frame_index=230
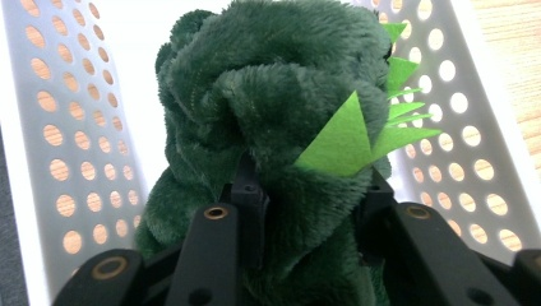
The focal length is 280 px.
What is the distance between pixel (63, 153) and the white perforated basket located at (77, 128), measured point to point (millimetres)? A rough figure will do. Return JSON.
{"value_mm": 16}
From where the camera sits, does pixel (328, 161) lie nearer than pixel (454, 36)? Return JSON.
{"value": true}
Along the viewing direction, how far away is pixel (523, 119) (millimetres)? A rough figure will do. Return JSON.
{"value_mm": 174}
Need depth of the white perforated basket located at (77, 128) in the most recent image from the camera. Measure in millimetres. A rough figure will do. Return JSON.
{"value_mm": 122}
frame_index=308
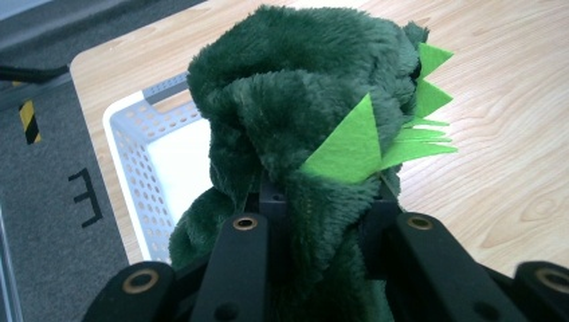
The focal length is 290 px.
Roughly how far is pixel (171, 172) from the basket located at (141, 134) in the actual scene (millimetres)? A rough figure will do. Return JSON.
{"value_mm": 56}
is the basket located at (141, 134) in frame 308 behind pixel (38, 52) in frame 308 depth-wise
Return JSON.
{"value": false}
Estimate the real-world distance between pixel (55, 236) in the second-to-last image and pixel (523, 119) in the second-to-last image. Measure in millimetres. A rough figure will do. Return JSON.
{"value_mm": 254}
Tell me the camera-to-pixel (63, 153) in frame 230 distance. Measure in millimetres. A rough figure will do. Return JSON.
{"value_mm": 110}
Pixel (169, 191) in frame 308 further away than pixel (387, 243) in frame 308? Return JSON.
{"value": true}
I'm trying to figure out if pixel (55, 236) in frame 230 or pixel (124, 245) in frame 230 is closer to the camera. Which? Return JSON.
{"value": "pixel (55, 236) in frame 230"}
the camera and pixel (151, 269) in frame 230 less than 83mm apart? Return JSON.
{"value": true}
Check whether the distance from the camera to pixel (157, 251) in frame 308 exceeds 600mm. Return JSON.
{"value": false}
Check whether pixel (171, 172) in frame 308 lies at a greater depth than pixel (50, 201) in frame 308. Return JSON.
{"value": false}
